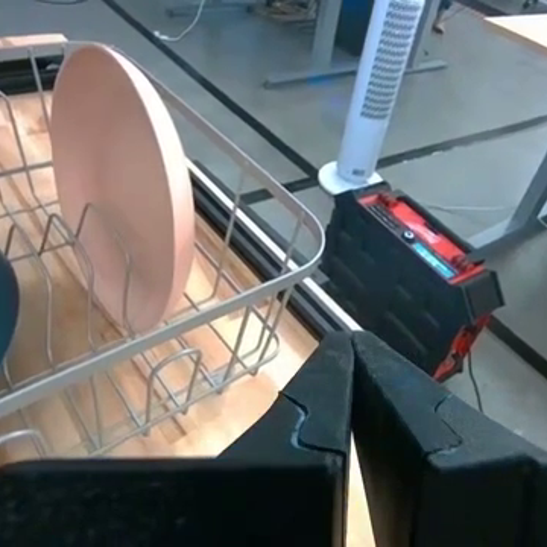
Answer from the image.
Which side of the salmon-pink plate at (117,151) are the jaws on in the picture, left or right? right
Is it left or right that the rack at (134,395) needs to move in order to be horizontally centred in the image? right
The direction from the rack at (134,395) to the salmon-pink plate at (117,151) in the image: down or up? up
